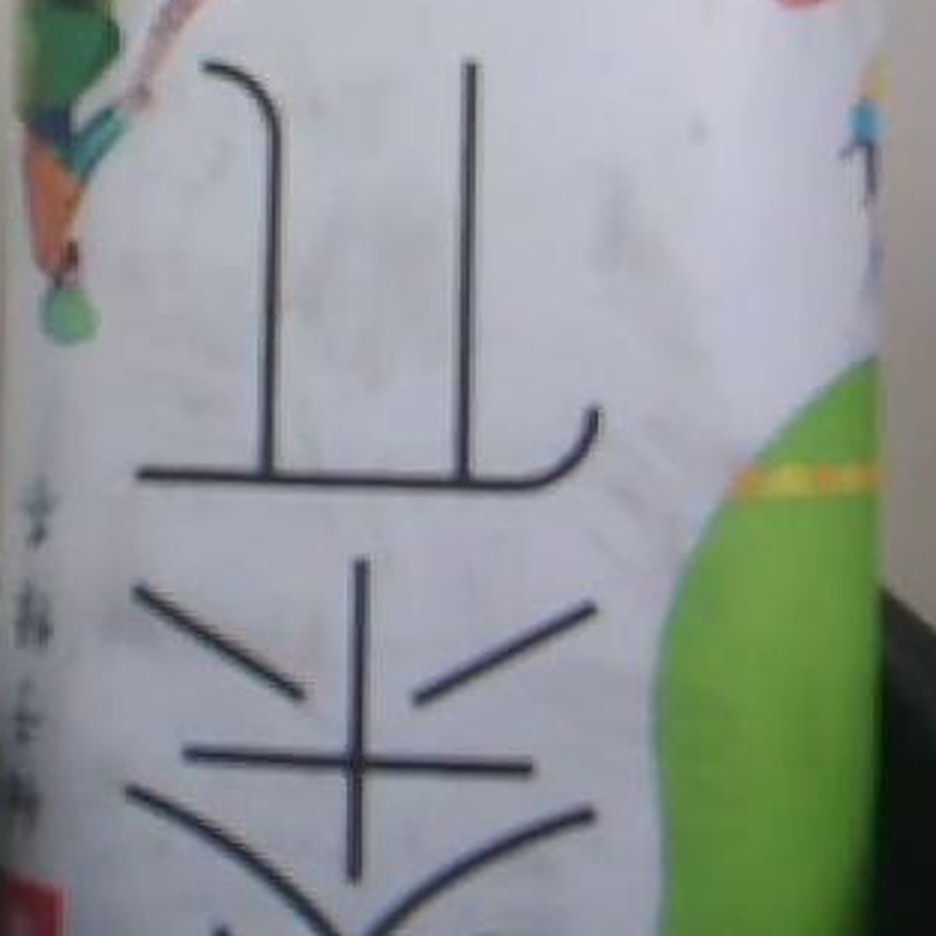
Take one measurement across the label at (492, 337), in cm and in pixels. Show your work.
True size: about 5.3 cm
Endpoints: (8, 335), (875, 340)
Apparent size = sqrt((875 - 8)^2 + (340 - 335)^2) = 867 px
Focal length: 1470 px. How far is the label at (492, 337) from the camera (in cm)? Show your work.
Depth = focal length * true size / apparent size = 1470 * 5.3 / 867 = 9.0 cm
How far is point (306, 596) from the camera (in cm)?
8.3
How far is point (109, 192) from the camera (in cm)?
8.5
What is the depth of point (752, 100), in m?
0.09
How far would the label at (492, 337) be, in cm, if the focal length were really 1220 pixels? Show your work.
Depth = focal length * true size / apparent size = 1220 * 5.3 / 867 = 7.5 cm
